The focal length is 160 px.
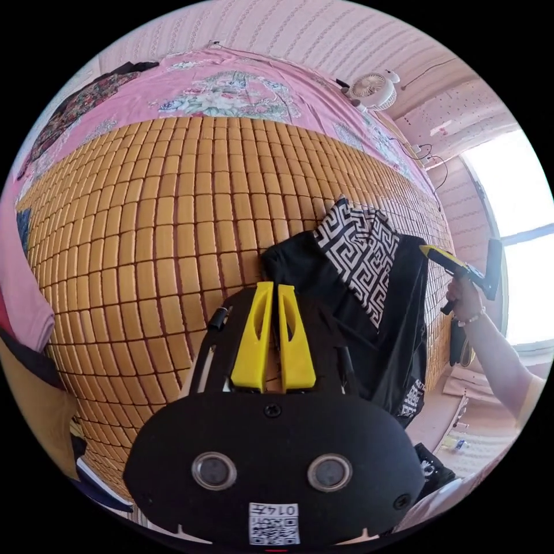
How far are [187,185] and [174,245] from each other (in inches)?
3.20

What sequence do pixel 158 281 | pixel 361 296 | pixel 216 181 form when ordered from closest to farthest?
1. pixel 158 281
2. pixel 216 181
3. pixel 361 296

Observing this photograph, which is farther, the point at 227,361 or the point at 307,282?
the point at 307,282

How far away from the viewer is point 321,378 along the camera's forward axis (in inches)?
2.37

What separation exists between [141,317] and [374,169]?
1.799 ft

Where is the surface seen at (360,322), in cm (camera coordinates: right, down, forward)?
(12.7, 6.1, 22.6)

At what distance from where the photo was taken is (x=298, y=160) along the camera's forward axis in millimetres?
231

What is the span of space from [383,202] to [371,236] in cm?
14.3

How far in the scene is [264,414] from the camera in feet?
0.145

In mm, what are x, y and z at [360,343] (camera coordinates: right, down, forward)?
(127, 93, 223)

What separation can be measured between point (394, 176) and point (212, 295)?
0.599 m

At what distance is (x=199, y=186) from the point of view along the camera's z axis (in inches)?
6.62

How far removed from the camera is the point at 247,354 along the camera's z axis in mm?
70

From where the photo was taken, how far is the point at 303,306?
0.323 ft

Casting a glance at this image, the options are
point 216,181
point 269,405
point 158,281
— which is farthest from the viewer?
point 216,181

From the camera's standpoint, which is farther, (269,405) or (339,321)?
(339,321)

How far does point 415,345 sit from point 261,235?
1.347 feet

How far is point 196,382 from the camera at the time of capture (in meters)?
0.057

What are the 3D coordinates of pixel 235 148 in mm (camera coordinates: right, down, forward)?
(-66, -205, 192)

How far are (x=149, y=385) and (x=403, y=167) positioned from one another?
0.915 m

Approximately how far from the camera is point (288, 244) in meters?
0.193

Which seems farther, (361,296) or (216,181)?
(361,296)

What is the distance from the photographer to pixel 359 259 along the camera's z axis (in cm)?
23.0
